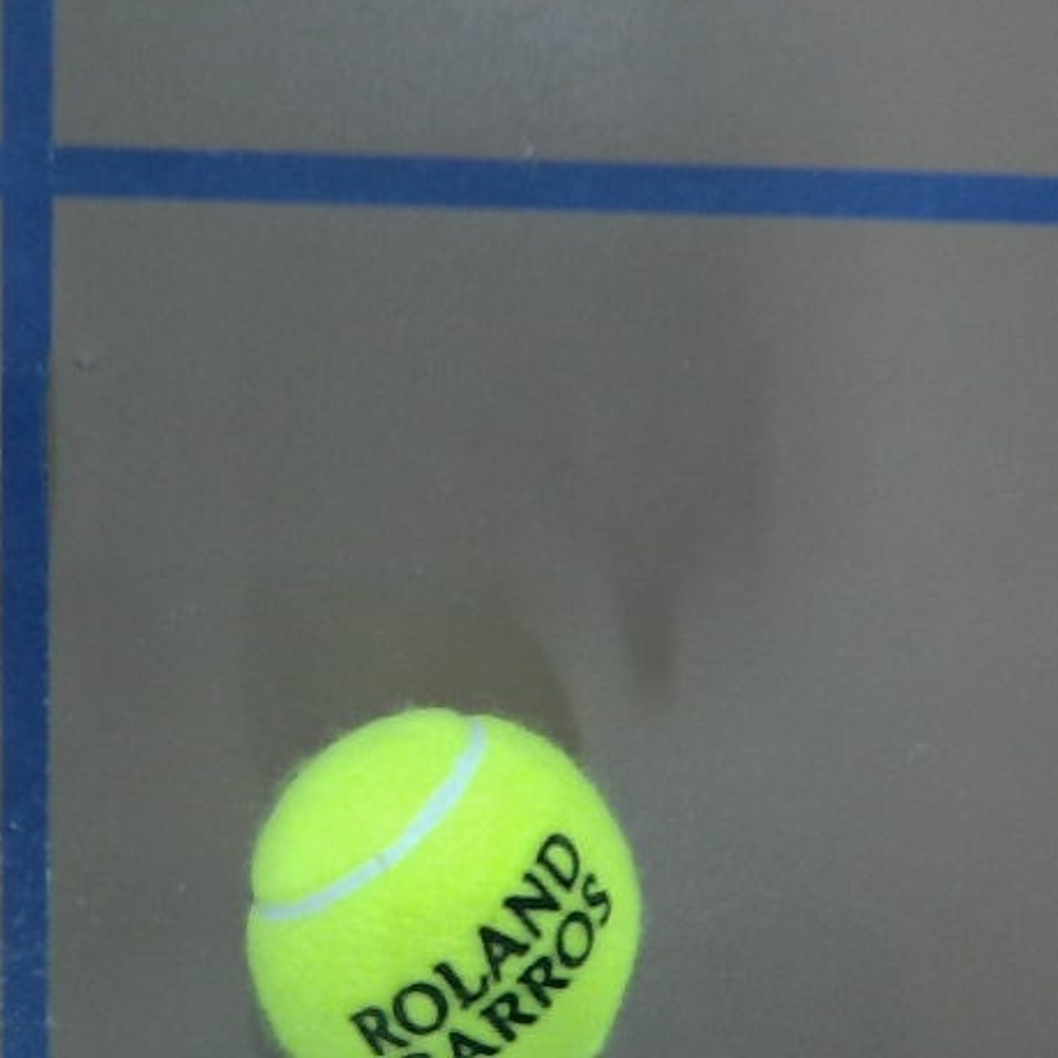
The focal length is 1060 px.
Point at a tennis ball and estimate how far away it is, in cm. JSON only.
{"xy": [448, 886], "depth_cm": 16.3}
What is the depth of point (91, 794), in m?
0.223
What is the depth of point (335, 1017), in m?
0.163
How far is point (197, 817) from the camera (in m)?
0.224
